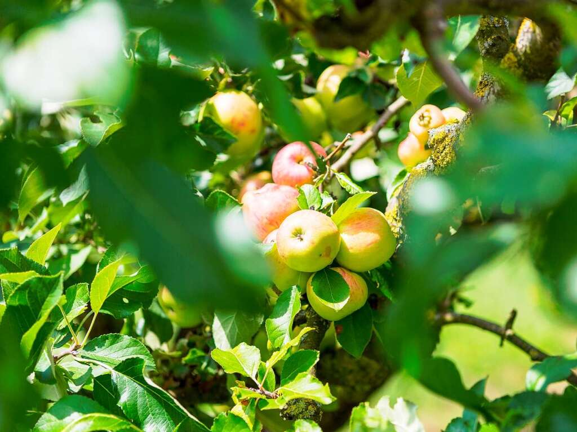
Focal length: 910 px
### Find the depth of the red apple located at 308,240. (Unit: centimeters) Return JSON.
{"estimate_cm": 83.1}

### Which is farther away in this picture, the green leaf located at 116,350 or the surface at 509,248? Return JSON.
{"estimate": "green leaf located at 116,350"}

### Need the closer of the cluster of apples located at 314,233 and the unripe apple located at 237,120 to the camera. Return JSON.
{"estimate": "cluster of apples"}

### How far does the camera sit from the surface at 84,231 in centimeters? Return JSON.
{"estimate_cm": 113.8}

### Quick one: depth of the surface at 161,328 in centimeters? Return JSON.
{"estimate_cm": 106.1}

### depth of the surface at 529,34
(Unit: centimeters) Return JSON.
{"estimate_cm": 102.1}

